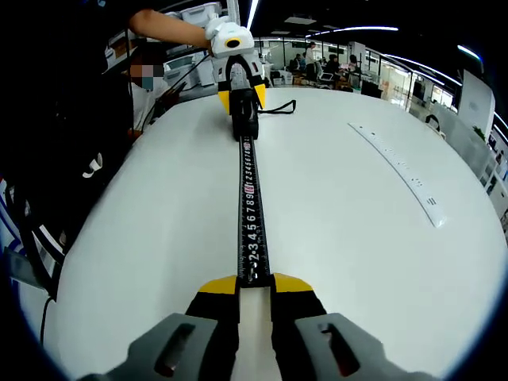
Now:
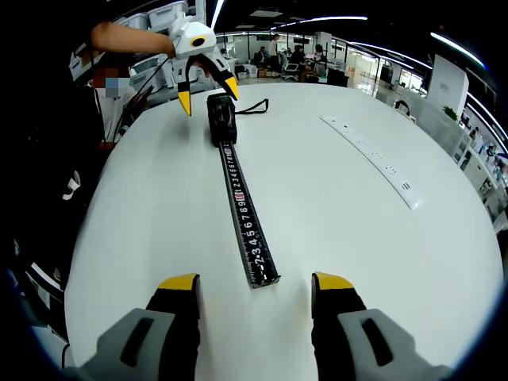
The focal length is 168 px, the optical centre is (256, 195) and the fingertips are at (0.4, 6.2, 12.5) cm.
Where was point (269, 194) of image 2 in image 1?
[284, 193]
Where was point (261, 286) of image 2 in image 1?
[251, 285]
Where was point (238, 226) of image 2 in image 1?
[241, 218]
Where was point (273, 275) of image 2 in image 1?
[265, 275]
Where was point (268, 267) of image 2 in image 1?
[262, 265]
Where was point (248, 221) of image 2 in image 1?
[251, 215]
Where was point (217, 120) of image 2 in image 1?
[238, 114]
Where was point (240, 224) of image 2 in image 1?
[243, 216]
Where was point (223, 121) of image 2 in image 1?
[244, 115]
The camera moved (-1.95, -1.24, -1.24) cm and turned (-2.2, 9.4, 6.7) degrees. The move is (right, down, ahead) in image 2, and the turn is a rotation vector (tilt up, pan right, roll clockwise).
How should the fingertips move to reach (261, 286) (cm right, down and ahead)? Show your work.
In image 1: (251, 285)
Lens distortion: small
Corrected for the turn = (251, 285) rotated by (2.2, -9.4, -6.7) degrees = (234, 280)
Shift in x = 234 - 261 = -27 px
Pixels from centre = 234 - 256 = -22 px
Depth = (focal length · move right - pixels from centre · move ahead) / shift = (168 · (-1.95) - (-22) · (-1.24)) / (-27) = (-327.6 - 27.28) / (-27) = -354.88 / (-27) = 13.1 cm
Right of the camera ≈ 0.4 cm
Down from the camera ≈ 7.9 cm
Offset = (right, down, depth) - fingertips = (0.4, 7.9, 13.1) - (0.4, 6.2, 12.5) = (0.0, 1.7, 0.6) cm
Between the fingers? maybe
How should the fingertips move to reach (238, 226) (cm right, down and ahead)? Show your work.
In image 1: (241, 218)
Lens distortion: small
Corrected for the turn = (241, 218) rotated by (2.2, -9.4, -6.7) degrees = (215, 215)
Shift in x = 215 - 238 = -23 px
Pixels from centre = 215 - 256 = -41 px
Depth = (focal length · move right - pixels from centre · move ahead) / shift = (168 · (-1.95) - (-41) · (-1.24)) / (-23) = (-327.6 - 50.84) / (-23) = -378.44 / (-23) = 16.5 cm
Right of the camera = (x - centre x) · depth / focal length = (238 - 256) · 16.5 / 168 = -1.8 cm
Down from the camera = (y - centre y) · depth / focal length = (226 - 195) · 16.5 / 168 = 3.0 cm
Offset = (right, down, depth) - fingertips = (-1.8, 3.0, 16.5) - (0.4, 6.2, 12.5) = (-2.2, -3.2, 4.0) cm
Between the fingers? no
